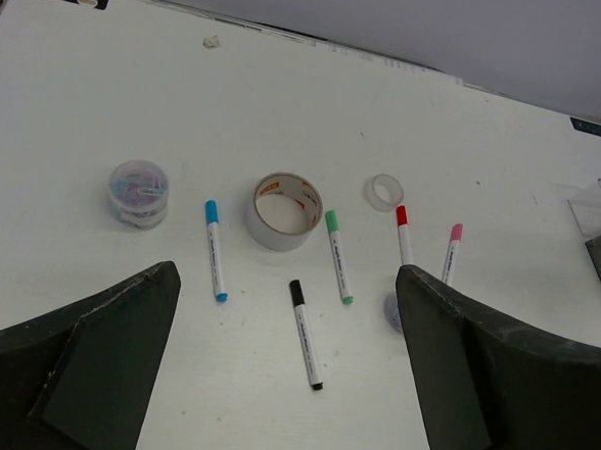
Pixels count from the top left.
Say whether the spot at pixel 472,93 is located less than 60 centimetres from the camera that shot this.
No

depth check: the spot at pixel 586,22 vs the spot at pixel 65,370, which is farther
spot at pixel 586,22

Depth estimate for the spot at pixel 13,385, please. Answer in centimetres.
6.6

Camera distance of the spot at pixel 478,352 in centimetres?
8.0

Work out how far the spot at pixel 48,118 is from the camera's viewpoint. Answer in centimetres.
47.3

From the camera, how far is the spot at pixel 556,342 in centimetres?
7.6

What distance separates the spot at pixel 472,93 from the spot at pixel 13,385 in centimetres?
82.0

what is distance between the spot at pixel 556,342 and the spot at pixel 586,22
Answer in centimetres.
83.3

